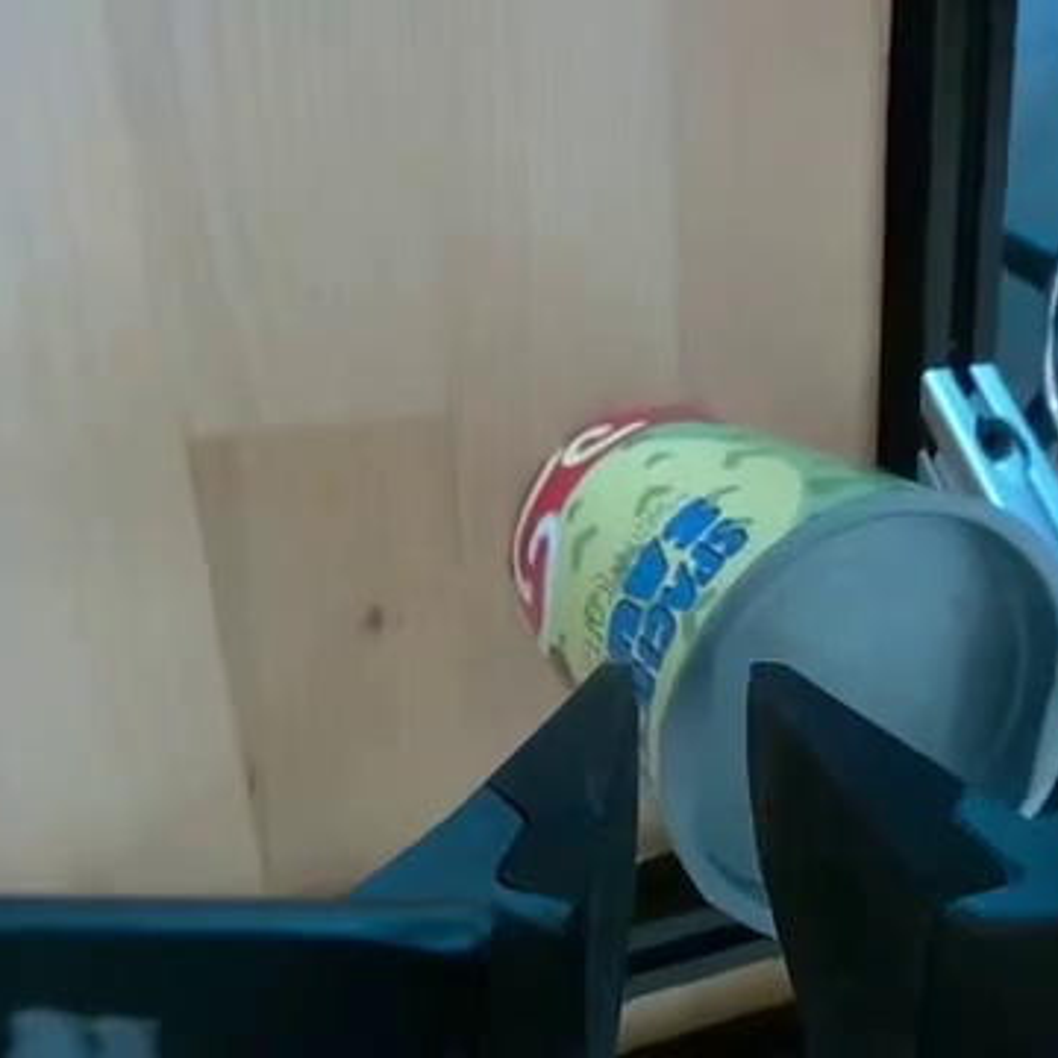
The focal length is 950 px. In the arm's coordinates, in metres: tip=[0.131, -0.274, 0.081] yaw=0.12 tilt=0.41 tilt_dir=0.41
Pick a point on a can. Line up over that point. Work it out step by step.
Can: at (724, 553)
Spot straight below the gripper: (601, 641)
Gap right in the image ≈ 0.011 m
Gap up in the image ≈ 0.015 m
Image right, in the arm's axes = (cos(yaw), sin(yaw)) = (cos(0.12), sin(0.12)) = (0.993, 0.120)
Image up, in the arm's axes = (-sin(yaw), cos(yaw)) = (-0.120, 0.993)
Move = gap right · image right + gap up · image up = 0.011 · (0.993, 0.120) + 0.015 · (-0.120, 0.993) = (0.009, 0.016) m
Goal = tip + move = (0.131, -0.274) + (0.009, 0.016) = (0.140, -0.258) m
Distance to move = √(0.009² + 0.016²) = 0.018 m
Already lined up (within 0.02 m)? 0.018 < 0.02, so yes
